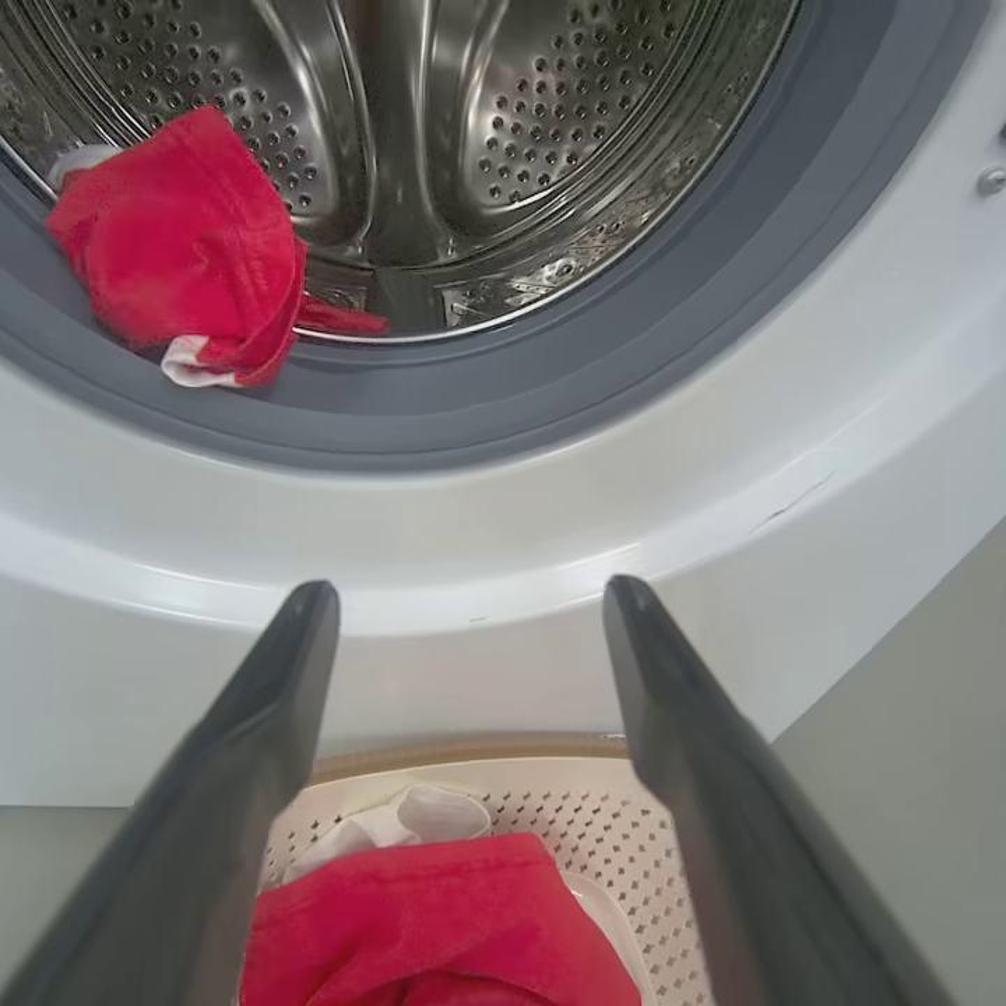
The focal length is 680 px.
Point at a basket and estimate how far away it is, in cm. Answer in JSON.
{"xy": [580, 825], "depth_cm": 42.6}
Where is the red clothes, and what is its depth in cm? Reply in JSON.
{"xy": [183, 243], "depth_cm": 23.0}
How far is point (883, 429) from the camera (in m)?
0.25
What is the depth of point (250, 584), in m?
0.29
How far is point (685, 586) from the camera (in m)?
0.30
